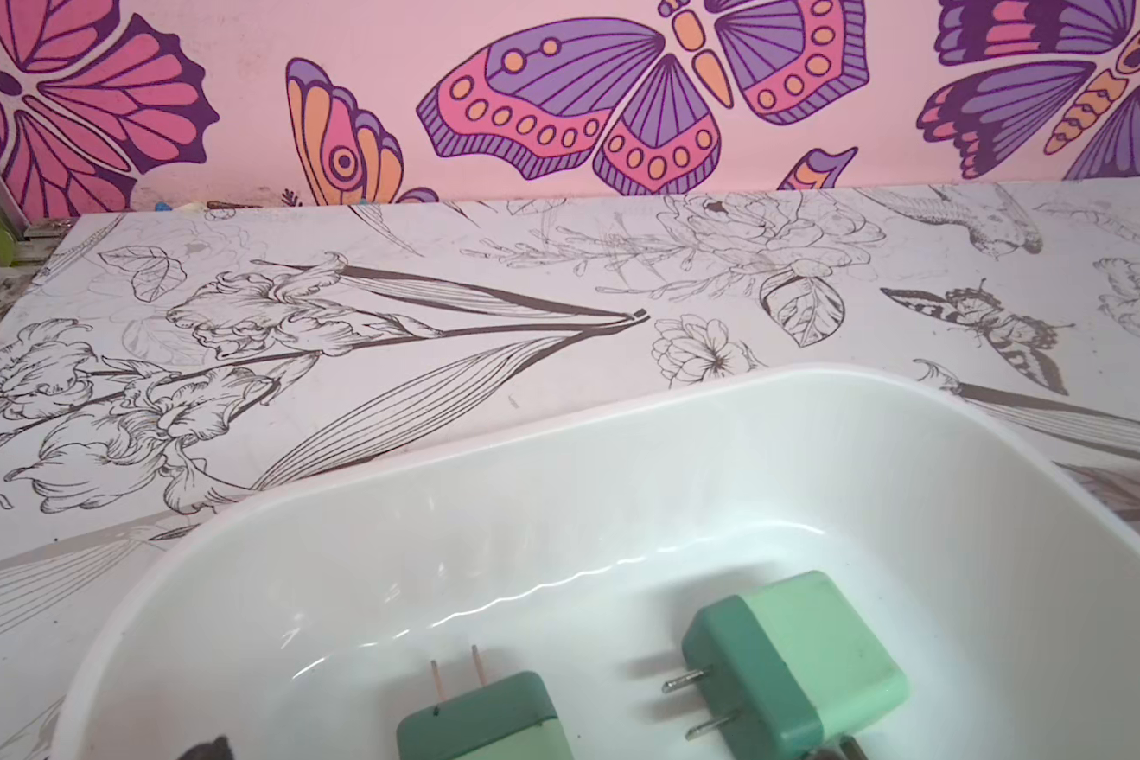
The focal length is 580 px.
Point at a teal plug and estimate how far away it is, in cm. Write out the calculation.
Pixel: (794, 672)
Edge pixels: (710, 707), (865, 624)
Size in the image = √((865 − 710)² + (707 − 624)²) = 176 px
Actual size ≈ 5.0 cm
Depth = focal length × actual size / size in the image = 580 × 5.0 / 176 = 16.5 cm
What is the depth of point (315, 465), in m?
0.24
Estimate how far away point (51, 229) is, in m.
0.40
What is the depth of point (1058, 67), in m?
0.41
